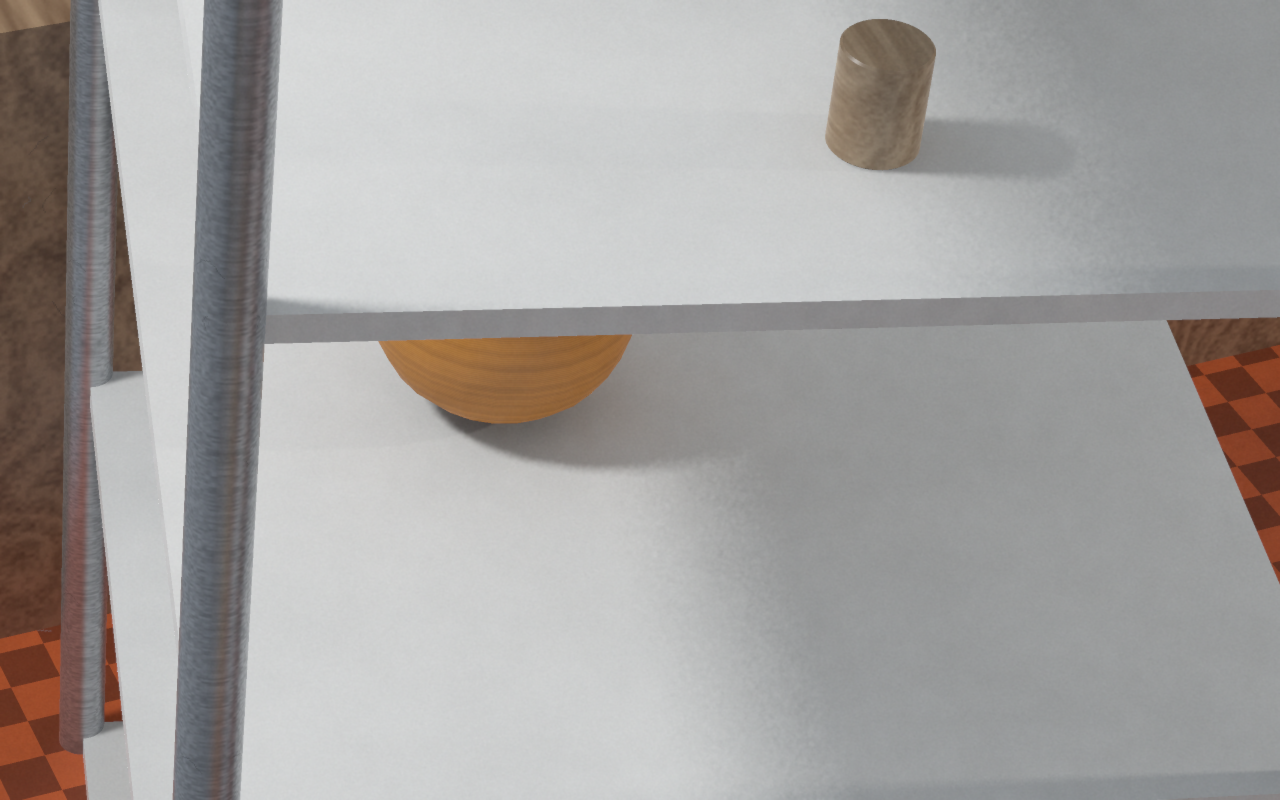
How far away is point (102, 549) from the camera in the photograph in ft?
3.88

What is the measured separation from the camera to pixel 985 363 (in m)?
0.97

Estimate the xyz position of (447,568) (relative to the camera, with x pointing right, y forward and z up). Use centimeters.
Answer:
(-4.2, 89.5, -3.7)

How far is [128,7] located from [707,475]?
0.733ft

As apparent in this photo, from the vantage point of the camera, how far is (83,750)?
48.32 inches

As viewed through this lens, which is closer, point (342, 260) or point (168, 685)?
point (342, 260)

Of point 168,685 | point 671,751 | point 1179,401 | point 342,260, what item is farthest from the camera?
point 168,685

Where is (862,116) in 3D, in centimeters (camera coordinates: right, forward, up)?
(4.2, 78.7, 5.4)

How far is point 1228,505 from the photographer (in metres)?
0.94

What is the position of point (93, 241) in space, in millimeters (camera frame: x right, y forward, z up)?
(-147, 1112, 43)

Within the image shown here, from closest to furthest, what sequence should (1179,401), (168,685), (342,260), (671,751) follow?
(342,260) < (671,751) < (1179,401) < (168,685)

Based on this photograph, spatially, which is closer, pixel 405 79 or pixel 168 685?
pixel 405 79

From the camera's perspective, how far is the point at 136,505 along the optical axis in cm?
110.6

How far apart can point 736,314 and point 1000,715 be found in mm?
155

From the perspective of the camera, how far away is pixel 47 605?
1266mm

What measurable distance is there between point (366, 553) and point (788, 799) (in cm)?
11.3

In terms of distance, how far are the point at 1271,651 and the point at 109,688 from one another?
18.26 inches

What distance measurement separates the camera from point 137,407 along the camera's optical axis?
44.81 inches

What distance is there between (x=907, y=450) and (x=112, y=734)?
1.216 ft

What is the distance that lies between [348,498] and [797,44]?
15.8 cm

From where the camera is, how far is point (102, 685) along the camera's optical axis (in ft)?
4.00

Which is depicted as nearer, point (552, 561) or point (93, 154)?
point (552, 561)

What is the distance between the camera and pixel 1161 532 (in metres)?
0.93
